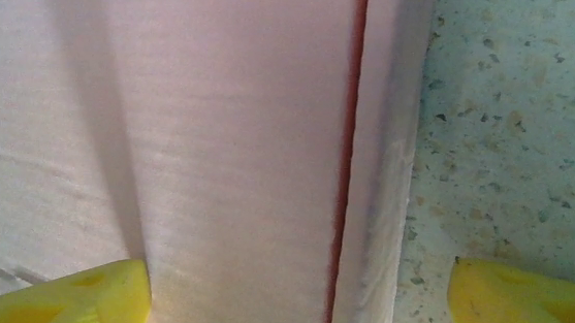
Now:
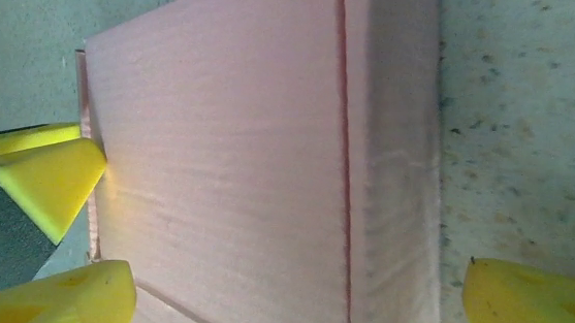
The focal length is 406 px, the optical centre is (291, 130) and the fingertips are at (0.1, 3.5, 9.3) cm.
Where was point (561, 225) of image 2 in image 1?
[540, 226]
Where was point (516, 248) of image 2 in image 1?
[490, 246]
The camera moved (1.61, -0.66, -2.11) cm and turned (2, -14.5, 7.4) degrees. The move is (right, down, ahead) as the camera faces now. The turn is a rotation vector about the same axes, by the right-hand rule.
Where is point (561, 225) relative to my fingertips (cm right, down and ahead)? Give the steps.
Match in image 1: (540, 226)
Lens distortion: small
With the camera's turn undone = (540, 226) rotated by (-2, 14.5, -7.4) degrees = (730, 217)
Disparity in x = 730 - 561 = 169 px
Pixels from centre = 730 - 291 = 439 px
Depth = (focal length * move right - pixels from centre * move ahead) / disparity = (406 * 1.61 - 439 * (-2.11)) / 169 = (653.66 - (-926.29)) / 169 = 1579.95 / 169 = 9.3 cm
Right of the camera = (x - centre x) * depth / focal length = (561 - 291) * 9.3 / 406 = 6.2 cm
Down from the camera = (y - centre y) * depth / focal length = (225 - 130) * 9.3 / 406 = 2.2 cm
From the fingertips = (right, down, depth) - fingertips = (6.2, 2.2, 9.3) - (0.1, 3.5, 9.3) = (6.1, -1.3, 0.0) cm
Would the fingertips close on that exact spot? no
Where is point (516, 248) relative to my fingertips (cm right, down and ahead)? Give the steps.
Match in image 1: (490, 246)
Lens distortion: small
With the camera's turn undone = (490, 246) rotated by (-2, 14.5, -7.4) degrees = (661, 246)
Disparity in x = 661 - 516 = 145 px
Pixels from centre = 661 - 291 = 370 px
Depth = (focal length * move right - pixels from centre * move ahead) / disparity = (406 * 1.61 - 370 * (-2.11)) / 145 = (653.66 - (-780.7)) / 145 = 1434.36 / 145 = 9.9 cm
Right of the camera = (x - centre x) * depth / focal length = (516 - 291) * 9.9 / 406 = 5.5 cm
Down from the camera = (y - centre y) * depth / focal length = (248 - 130) * 9.9 / 406 = 2.9 cm
From the fingertips = (right, down, depth) - fingertips = (5.5, 2.9, 9.9) - (0.1, 3.5, 9.3) = (5.4, -0.6, 0.6) cm
Would the fingertips close on that exact spot? no
